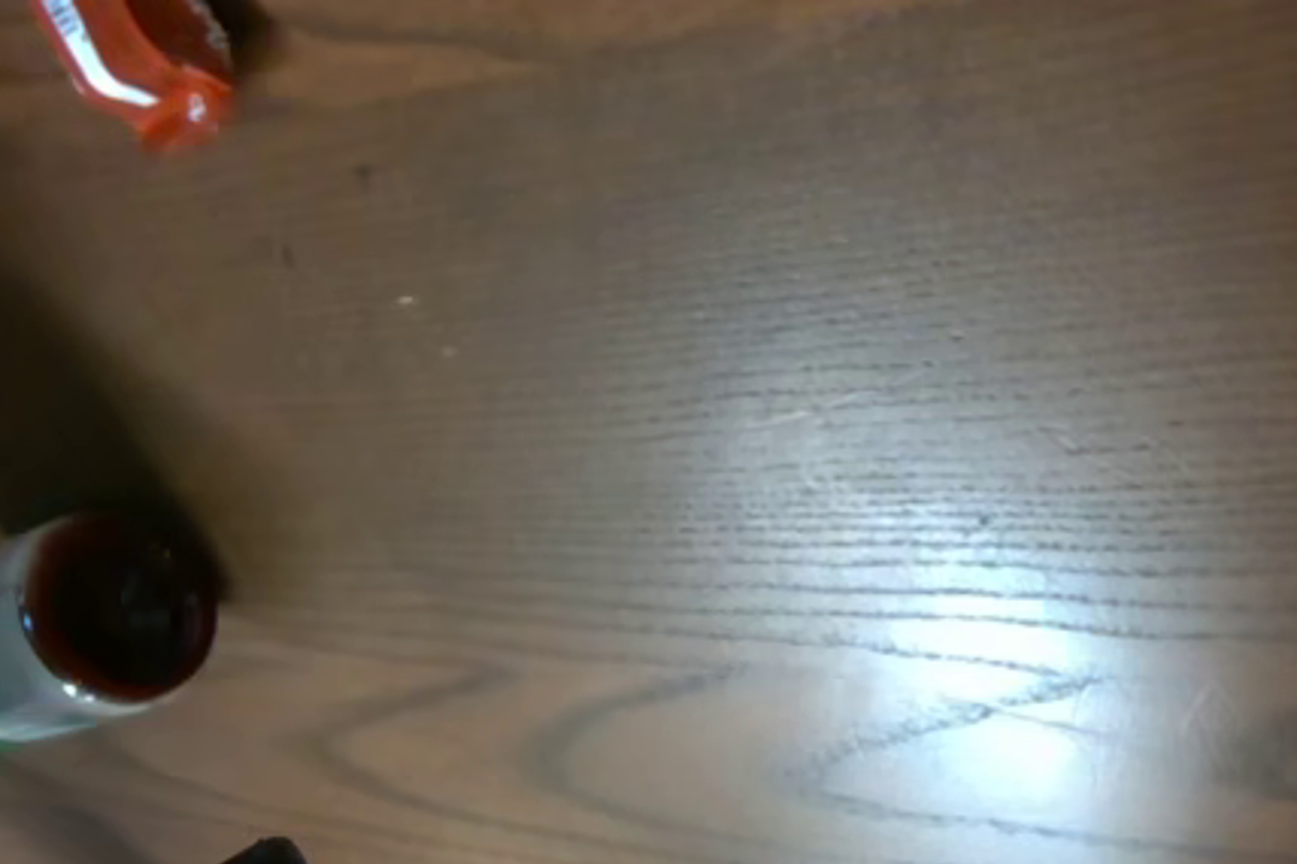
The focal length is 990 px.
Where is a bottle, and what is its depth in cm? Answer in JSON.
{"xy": [13, 635], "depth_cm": 29.0}
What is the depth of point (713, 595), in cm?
30.3
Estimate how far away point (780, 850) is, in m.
0.347
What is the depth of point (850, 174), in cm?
23.6
